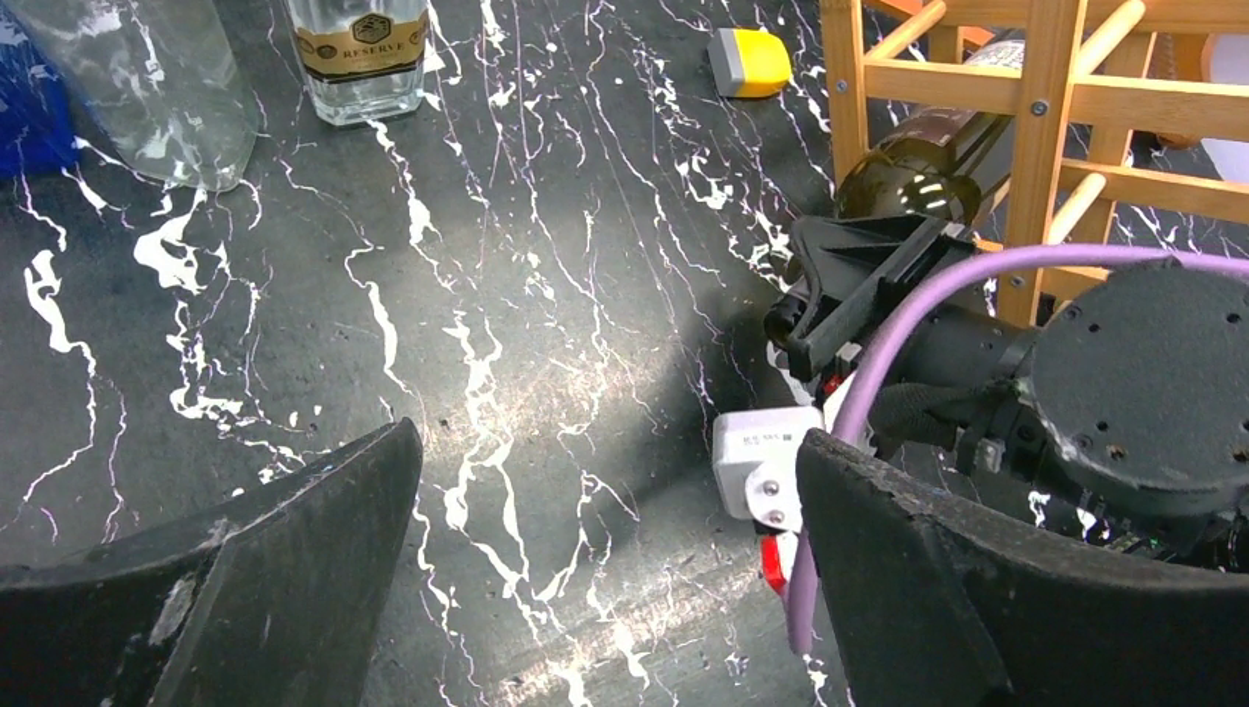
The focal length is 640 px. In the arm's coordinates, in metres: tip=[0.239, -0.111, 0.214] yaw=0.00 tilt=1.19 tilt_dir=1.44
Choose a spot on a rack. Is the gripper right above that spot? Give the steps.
Rack: at (1121, 102)
Going straight down, the gripper lands at: (494, 499)
Offset right in the image ≈ 0.237 m
Offset up in the image ≈ 0.159 m
Image right, in the arm's axes = (cos(yaw), sin(yaw)) = (cos(0.00), sin(0.00)) = (1.000, 0.000)
Image up, in the arm's axes = (-sin(yaw), cos(yaw)) = (0.000, 1.000)
Move = offset right · image right + offset up · image up = 0.237 · (1.000, 0.000) + 0.159 · (0.000, 1.000) = (0.237, 0.159) m
Goal = tip + move = (0.239, -0.111) + (0.237, 0.159) = (0.476, 0.048) m
Distance to move = √(0.237² + 0.159²) = 0.285 m
Lined up (within 0.02 m)? 0.285 ≥ 0.02, so no
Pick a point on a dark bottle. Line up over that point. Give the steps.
Dark bottle: at (934, 170)
Going straight down, the gripper lands at: (494, 499)
Offset right in the image ≈ 0.210 m
Offset up in the image ≈ 0.168 m
Image right, in the arm's axes = (cos(yaw), sin(yaw)) = (cos(0.00), sin(0.00)) = (1.000, 0.000)
Image up, in the arm's axes = (-sin(yaw), cos(yaw)) = (0.000, 1.000)
Move = offset right · image right + offset up · image up = 0.210 · (1.000, 0.000) + 0.168 · (0.000, 1.000) = (0.210, 0.168) m
Goal = tip + move = (0.239, -0.111) + (0.210, 0.168) = (0.449, 0.057) m
Distance to move = √(0.210² + 0.168²) = 0.269 m
Lined up before moving (within 0.02 m)? 0.269 ≥ 0.02, so no
